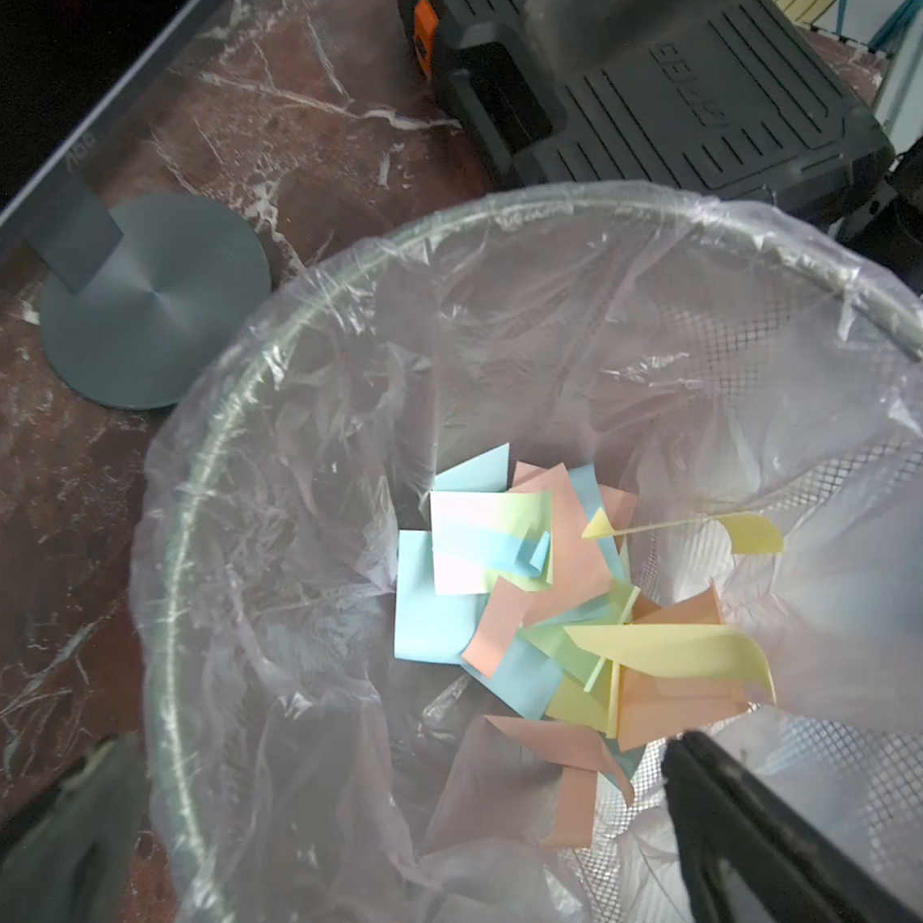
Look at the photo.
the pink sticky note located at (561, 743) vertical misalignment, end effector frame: 18 centimetres down.
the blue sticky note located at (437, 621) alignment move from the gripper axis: 2 centimetres right, then 13 centimetres down.
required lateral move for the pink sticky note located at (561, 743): Right.
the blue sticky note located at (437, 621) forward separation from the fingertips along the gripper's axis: 17 centimetres.
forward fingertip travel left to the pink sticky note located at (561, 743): 13 centimetres.
